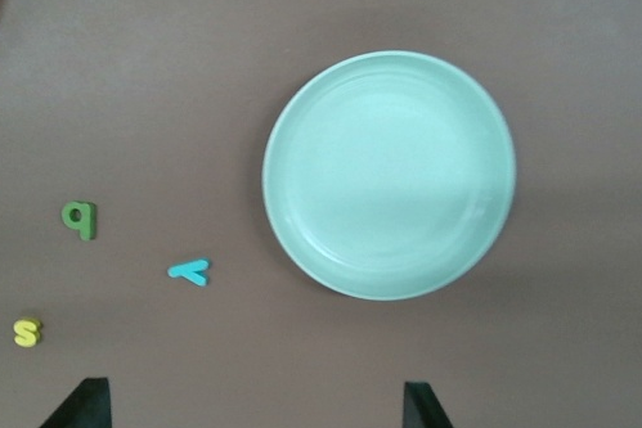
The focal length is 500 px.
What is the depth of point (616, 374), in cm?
45.4
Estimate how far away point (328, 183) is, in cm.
41.3
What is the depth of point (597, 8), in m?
0.39
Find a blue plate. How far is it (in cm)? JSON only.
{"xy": [389, 170], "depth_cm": 41.2}
